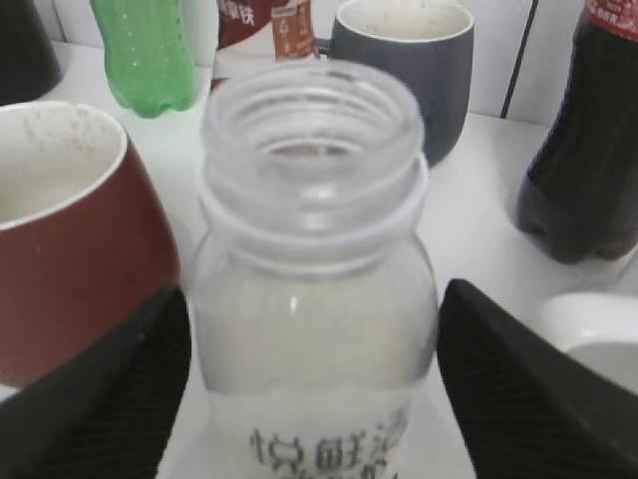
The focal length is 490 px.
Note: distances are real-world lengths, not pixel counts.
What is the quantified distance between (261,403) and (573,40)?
19.9 cm

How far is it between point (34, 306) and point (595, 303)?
0.167 m

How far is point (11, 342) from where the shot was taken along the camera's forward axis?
0.527 ft

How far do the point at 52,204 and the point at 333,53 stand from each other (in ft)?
0.526

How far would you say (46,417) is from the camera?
0.226 ft

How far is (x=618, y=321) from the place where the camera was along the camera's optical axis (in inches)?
5.22

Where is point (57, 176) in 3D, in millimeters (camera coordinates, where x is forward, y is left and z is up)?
(208, 111, 19)

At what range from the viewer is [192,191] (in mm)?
285

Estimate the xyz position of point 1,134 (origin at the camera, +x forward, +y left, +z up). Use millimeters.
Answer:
(190, 123, 34)

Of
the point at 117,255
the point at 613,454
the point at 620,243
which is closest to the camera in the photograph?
the point at 613,454

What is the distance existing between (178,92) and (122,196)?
204mm

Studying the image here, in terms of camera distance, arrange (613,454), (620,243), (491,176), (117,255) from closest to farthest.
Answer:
(613,454)
(117,255)
(620,243)
(491,176)

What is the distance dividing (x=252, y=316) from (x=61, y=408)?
0.105 feet

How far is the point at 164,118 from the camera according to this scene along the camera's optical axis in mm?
348

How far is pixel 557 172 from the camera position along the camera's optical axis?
229 mm

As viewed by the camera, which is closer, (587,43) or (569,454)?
(569,454)

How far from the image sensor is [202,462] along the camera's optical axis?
16.7cm

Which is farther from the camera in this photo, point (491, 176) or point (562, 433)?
point (491, 176)

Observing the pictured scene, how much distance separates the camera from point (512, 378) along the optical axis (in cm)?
8.4

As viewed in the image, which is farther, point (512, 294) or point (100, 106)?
point (100, 106)

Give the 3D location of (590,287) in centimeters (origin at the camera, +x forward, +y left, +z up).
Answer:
(23.4, -12.8, -3.1)

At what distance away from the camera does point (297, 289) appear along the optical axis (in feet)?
0.284

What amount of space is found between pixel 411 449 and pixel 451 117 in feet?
0.588
